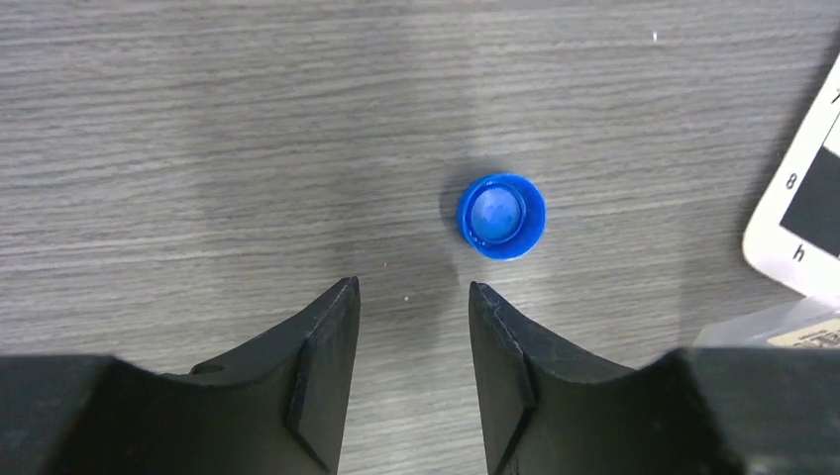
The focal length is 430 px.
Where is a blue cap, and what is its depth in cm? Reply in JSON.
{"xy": [499, 217], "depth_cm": 15.7}
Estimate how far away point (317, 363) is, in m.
0.092
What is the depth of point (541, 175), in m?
0.158
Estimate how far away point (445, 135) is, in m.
0.150
